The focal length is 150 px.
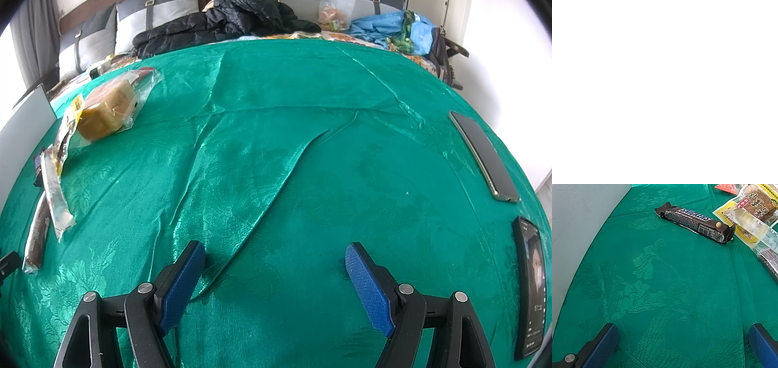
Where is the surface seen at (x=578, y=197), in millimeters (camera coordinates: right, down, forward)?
(-102, -89, 138)

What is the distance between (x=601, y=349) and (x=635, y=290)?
0.06 m

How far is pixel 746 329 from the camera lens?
0.327ft

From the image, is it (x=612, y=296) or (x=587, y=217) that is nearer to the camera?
(x=612, y=296)

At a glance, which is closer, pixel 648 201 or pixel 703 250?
pixel 703 250

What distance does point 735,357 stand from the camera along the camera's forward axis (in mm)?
89

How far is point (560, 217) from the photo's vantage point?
0.12 meters

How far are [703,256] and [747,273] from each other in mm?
47

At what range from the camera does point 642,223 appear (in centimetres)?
19.7

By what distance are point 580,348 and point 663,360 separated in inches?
2.75

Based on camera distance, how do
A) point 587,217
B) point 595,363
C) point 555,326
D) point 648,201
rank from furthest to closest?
point 648,201 → point 587,217 → point 555,326 → point 595,363

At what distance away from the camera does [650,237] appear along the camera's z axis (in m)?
0.17

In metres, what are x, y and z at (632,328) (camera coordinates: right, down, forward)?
(-0.025, 0.040, 0.112)

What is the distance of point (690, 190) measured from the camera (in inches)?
10.32

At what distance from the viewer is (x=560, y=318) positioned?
4.75 inches

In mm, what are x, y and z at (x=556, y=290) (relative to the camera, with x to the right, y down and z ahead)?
(-106, 13, 121)

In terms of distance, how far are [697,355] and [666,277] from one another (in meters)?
0.07

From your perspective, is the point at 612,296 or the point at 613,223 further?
the point at 613,223

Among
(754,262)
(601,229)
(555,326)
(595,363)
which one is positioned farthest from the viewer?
(601,229)

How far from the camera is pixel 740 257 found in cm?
14.5

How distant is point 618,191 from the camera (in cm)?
24.0

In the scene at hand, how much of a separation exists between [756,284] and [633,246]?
0.437 ft
